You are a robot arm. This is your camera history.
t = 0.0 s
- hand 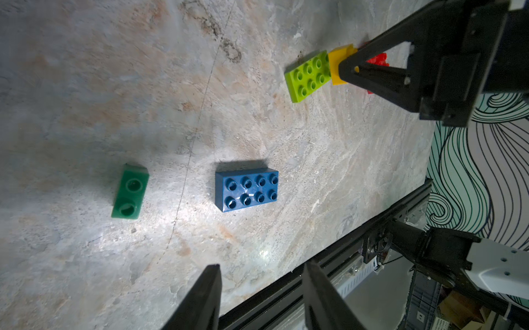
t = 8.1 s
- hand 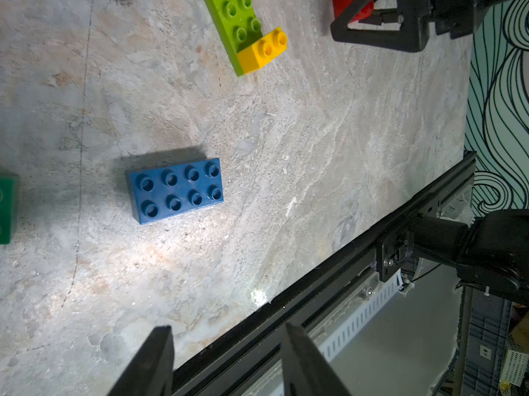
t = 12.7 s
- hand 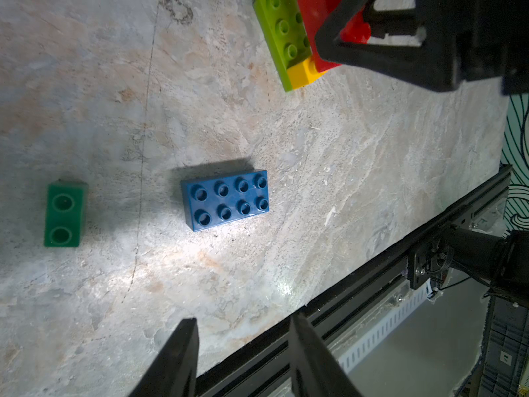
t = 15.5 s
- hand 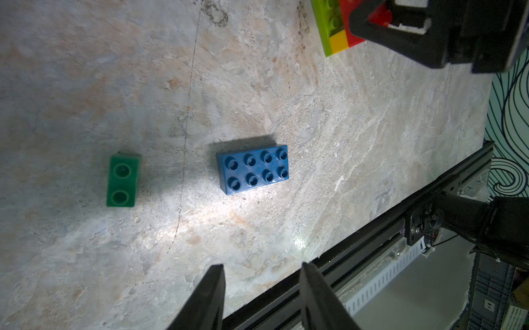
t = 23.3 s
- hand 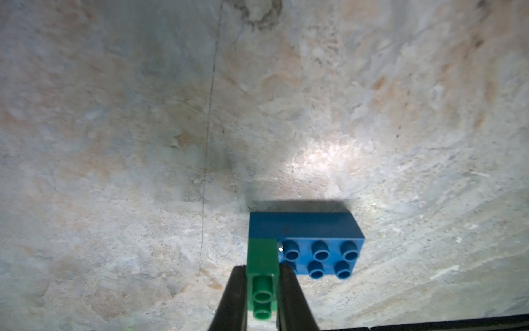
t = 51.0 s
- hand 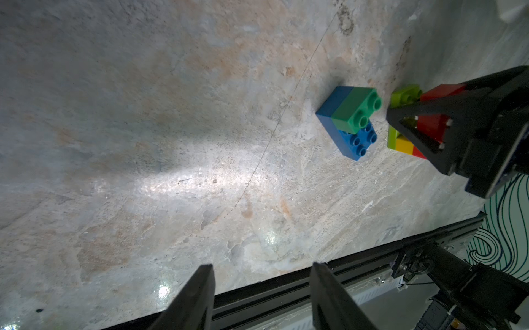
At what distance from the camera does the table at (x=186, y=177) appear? ~5.6 inches
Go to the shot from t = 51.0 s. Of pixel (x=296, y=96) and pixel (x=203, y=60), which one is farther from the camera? pixel (x=296, y=96)
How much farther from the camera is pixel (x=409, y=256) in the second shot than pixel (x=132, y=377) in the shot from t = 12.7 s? 11.0 inches
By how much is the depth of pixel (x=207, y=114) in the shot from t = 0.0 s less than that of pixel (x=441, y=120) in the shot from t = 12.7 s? 7.3 inches
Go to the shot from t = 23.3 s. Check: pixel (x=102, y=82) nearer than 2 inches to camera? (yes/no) no
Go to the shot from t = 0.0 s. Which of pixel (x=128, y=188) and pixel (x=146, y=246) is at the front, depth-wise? pixel (x=128, y=188)
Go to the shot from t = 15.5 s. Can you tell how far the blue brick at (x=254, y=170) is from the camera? ~6.3 inches
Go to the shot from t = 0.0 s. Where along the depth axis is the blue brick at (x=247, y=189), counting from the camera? ~7.0 inches
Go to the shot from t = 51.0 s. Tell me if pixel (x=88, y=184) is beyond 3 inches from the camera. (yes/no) yes
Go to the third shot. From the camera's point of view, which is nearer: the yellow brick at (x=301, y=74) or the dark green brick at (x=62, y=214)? the dark green brick
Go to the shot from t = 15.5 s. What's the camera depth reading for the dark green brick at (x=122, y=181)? ~4.7 inches
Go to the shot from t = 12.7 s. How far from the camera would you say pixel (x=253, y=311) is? ~8.3 inches
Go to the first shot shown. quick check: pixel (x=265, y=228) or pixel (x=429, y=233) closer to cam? pixel (x=265, y=228)
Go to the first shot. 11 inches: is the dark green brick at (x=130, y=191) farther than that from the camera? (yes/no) no
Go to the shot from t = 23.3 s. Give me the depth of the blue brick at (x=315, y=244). ~3.9 inches
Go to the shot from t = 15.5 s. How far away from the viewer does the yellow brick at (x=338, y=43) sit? ~7.0 inches
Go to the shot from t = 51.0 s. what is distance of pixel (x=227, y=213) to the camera ~6.7 inches
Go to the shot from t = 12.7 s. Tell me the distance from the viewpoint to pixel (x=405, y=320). ~15.2 inches
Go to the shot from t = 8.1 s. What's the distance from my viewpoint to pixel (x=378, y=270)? ~15.6 inches
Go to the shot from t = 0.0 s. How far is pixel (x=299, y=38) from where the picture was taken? ~7.9 inches
